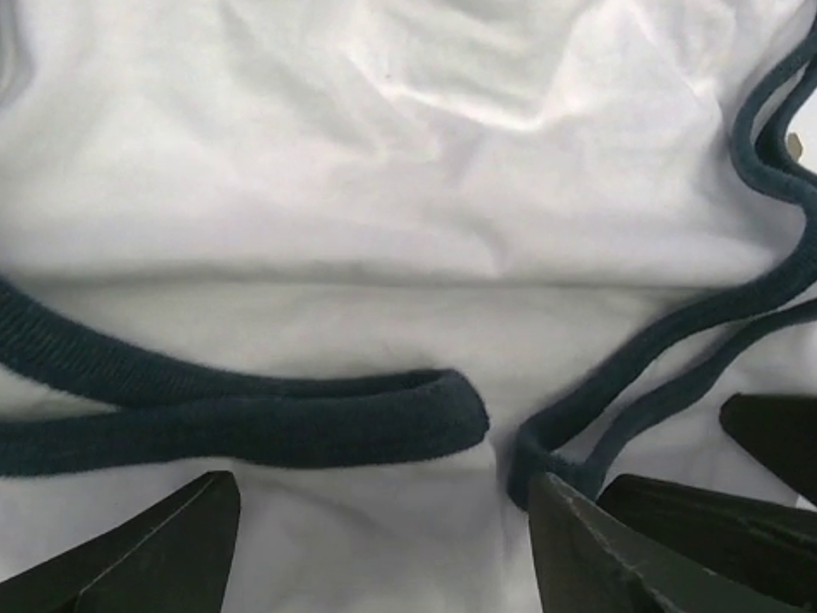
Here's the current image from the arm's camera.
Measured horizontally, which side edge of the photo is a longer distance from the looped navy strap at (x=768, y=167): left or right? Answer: left
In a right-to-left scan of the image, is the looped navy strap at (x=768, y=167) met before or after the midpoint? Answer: before
